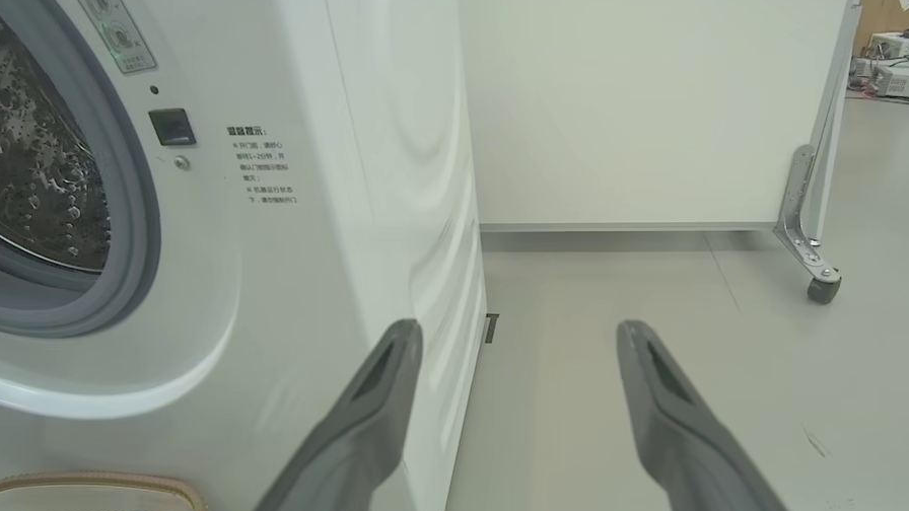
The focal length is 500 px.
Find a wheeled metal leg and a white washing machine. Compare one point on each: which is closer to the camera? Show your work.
Wheeled metal leg: pixel (827, 281), depth ~ 84.1 cm
White washing machine: pixel (163, 205), depth ~ 32.3 cm
Depths: 32.3 < 84.1
Closer to the camera: white washing machine
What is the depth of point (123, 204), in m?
0.32
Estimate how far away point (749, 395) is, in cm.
70.9
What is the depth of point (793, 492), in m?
0.58
